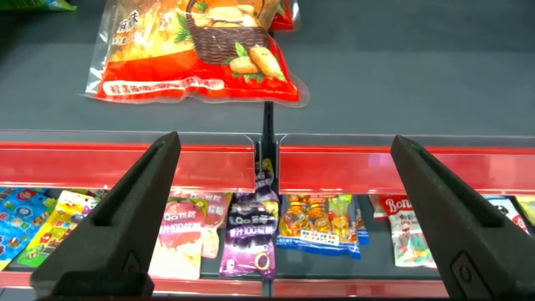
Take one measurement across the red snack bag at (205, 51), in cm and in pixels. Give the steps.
Actual size ≈ 15.7 cm
Edges: (95, 49), (281, 53)
Apparent size = √((281 - 95)² + (53 - 49)²) = 186 px
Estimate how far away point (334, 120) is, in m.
0.200
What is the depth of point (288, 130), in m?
0.193
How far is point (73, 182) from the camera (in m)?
0.206
